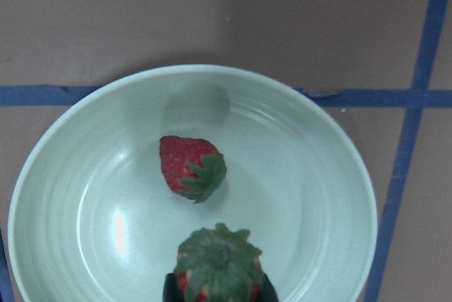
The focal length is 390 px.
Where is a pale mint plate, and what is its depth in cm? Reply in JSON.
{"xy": [100, 226], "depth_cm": 22.1}
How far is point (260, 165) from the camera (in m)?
0.214
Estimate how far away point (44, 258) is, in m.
0.216
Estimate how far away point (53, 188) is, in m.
0.201
